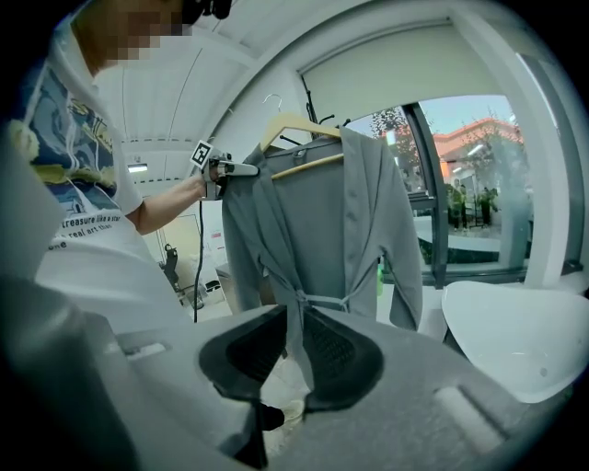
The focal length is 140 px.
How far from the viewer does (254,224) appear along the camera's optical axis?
341 mm

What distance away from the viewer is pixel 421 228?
881 mm

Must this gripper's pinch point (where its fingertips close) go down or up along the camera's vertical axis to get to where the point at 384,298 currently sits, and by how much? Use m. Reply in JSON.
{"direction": "down", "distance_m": 0.412}

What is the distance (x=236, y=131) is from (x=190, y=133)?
1.199m

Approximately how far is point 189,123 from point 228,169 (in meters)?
2.448

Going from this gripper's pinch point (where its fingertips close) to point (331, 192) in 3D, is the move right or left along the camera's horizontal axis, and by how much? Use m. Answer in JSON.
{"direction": "right", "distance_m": 0.087}

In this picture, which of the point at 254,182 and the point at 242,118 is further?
the point at 242,118

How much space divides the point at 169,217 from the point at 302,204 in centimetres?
40.2

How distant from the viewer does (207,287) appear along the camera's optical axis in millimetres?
2129

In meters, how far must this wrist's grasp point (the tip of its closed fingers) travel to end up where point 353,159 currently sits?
0.291

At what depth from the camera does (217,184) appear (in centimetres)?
33.5

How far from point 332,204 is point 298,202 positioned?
0.078 m

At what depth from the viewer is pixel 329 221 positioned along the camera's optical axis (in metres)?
0.304

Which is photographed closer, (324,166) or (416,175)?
(324,166)

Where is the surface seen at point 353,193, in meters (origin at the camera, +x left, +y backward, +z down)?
(-0.117, -0.264, -0.086)

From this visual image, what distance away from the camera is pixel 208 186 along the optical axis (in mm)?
325

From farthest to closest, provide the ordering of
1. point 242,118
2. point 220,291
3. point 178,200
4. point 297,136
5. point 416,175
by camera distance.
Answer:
1. point 220,291
2. point 242,118
3. point 297,136
4. point 416,175
5. point 178,200

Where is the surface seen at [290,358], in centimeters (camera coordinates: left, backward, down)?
(4.5, -91.0, 98.7)

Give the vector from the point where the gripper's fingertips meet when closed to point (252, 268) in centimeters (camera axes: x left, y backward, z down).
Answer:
(11.6, -27.4, 3.8)

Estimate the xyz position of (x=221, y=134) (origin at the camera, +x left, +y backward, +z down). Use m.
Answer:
(1.098, -1.637, -1.495)

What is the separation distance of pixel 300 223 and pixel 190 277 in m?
3.694

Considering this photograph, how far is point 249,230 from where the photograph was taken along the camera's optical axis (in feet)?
1.121

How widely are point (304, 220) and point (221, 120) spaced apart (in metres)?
2.401

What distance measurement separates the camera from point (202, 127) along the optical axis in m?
1.676

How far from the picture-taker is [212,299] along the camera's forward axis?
78.22 inches

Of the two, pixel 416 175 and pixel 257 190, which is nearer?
pixel 257 190

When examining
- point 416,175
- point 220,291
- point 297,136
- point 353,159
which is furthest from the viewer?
point 220,291
